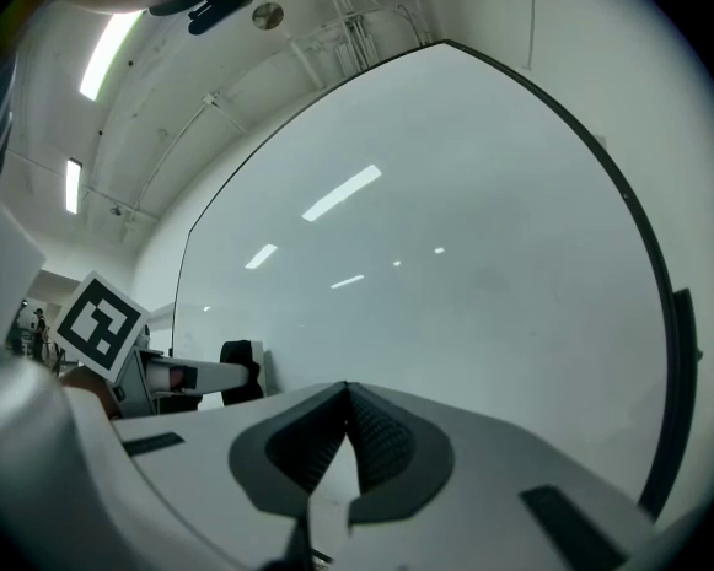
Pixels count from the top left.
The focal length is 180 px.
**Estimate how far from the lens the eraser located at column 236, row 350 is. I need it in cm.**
17.8

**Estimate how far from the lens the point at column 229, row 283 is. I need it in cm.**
31.2

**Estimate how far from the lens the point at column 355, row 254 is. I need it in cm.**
17.6

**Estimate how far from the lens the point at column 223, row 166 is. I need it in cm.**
124.6

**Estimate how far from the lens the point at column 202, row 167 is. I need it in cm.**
152.5

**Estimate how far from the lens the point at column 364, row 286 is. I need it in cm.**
16.4

